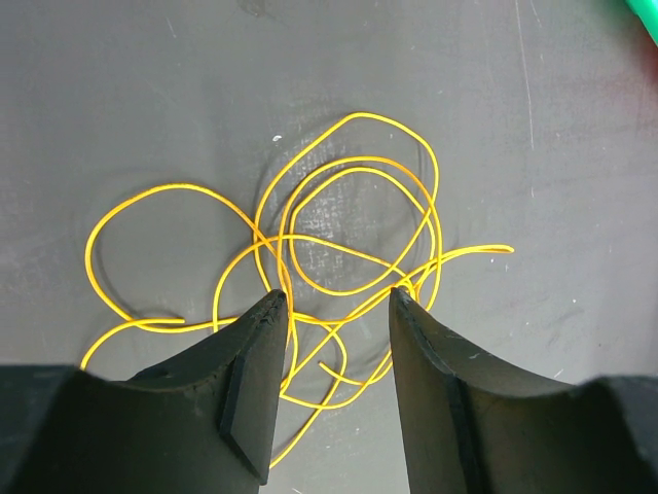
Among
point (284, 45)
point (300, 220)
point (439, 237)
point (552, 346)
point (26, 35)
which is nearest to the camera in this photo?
point (26, 35)

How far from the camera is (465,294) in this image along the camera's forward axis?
268mm

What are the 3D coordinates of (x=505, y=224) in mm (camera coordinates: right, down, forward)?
(115, -15, 269)

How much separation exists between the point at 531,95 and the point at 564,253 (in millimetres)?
126

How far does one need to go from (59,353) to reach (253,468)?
12.0 cm

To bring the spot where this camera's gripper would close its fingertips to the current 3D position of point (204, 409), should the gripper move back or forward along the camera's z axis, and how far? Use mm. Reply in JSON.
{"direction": "back", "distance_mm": 88}

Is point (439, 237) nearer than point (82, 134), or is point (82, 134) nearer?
point (82, 134)

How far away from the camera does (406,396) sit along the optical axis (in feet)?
0.366

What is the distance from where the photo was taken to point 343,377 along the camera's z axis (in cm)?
23.5

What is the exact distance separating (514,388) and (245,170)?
0.494 feet

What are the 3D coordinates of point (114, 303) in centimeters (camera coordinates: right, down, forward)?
(-9.3, 2.3, 16.9)

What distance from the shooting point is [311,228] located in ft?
0.673

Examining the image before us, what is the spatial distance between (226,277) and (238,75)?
0.091m

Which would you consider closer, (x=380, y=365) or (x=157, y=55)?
(x=157, y=55)

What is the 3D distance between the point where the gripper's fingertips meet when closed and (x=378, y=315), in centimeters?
9.4

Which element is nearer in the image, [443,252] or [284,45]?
[284,45]

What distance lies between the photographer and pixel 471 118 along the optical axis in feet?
0.768

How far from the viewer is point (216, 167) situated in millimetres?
177

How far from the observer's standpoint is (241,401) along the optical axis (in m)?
0.083

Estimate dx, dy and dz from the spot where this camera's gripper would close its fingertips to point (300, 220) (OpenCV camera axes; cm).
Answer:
(-1.8, -3.3, 5.3)

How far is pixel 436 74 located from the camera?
0.216 meters

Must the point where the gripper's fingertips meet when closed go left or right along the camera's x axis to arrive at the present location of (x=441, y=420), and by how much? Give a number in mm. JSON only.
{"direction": "right", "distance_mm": 19}

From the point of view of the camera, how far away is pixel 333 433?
24.6 cm

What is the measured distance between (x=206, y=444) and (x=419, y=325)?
61 millimetres

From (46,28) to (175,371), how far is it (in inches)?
5.49

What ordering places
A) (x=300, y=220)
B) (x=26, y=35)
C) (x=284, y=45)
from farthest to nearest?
(x=300, y=220)
(x=284, y=45)
(x=26, y=35)

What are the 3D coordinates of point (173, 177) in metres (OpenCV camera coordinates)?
(-0.068, -0.030, 0.170)
